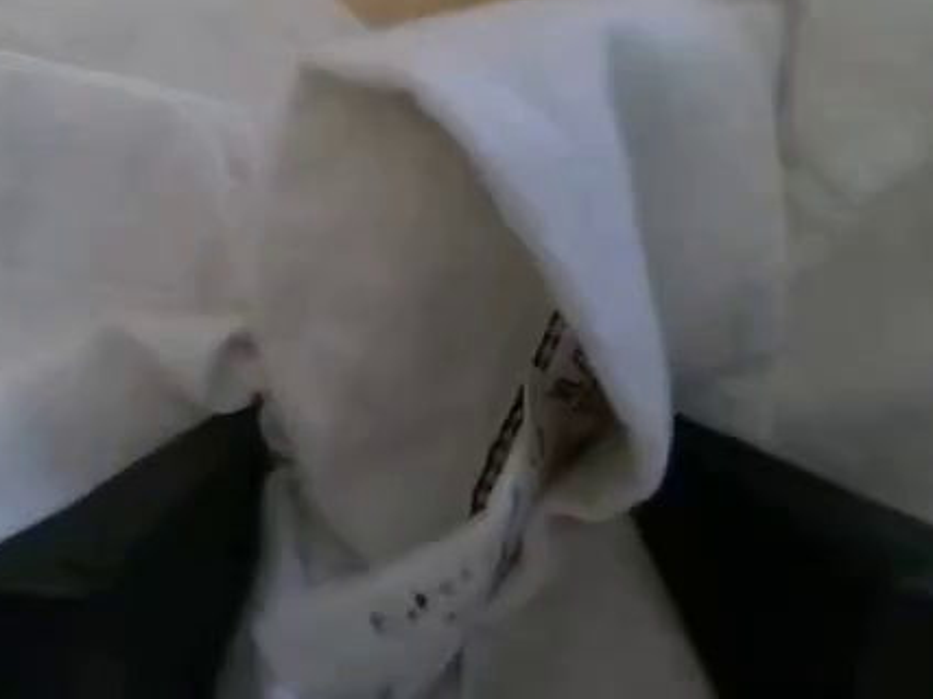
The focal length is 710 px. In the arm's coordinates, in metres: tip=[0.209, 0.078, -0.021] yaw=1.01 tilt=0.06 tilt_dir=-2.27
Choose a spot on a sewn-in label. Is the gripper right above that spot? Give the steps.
Sewn-in label: pixel (512, 448)
Going straight down, the gripper lands at: (447, 428)
Error right in the picture ≈ 0.007 m
Error up in the picture ≈ 0.010 m (measured in the arm's xy plane; from this camera angle, the point appears below the landing spot)
Picture right, in the arm's axes = (cos(yaw), sin(yaw)) = (cos(1.01), sin(1.01)) = (0.532, 0.847)
Picture up, in the arm's axes = (-sin(yaw), cos(yaw)) = (-0.847, 0.532)
Move = error right × picture right + error up × picture up = 0.007 × (0.532, 0.847) + 0.010 × (-0.847, 0.532) = (-0.005, 0.011) m
New position = tip + move = (0.209, 0.078) + (-0.005, 0.011) = (0.204, 0.089) m
Distance to move = √((-0.005)² + 0.011²) = 0.012 m
Lined up (within 0.02 m)? 0.012 < 0.02, so yes
